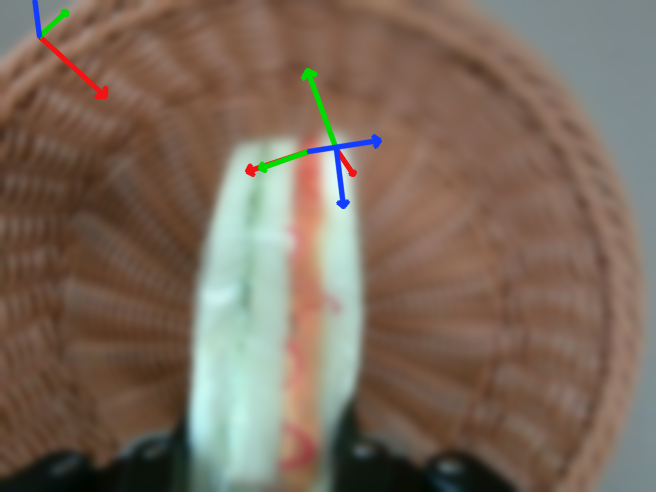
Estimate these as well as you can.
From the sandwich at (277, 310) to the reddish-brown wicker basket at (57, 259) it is 14.7 centimeters.
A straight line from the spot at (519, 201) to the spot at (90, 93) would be 18.6 centimeters long.
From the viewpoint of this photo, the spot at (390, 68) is 20.2 centimeters away.
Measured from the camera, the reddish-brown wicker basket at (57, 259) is 22.9 centimeters away.
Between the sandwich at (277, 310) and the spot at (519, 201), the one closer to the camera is the sandwich at (277, 310).
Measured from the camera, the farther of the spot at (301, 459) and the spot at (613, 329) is the spot at (613, 329).
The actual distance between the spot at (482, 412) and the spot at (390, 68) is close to 16.9 centimeters.
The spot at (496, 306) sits 23.8 centimeters from the camera.
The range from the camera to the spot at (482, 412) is 24.3 centimeters.
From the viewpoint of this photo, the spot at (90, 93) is 19.4 centimeters away.
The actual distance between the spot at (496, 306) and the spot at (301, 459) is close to 14.5 centimeters.
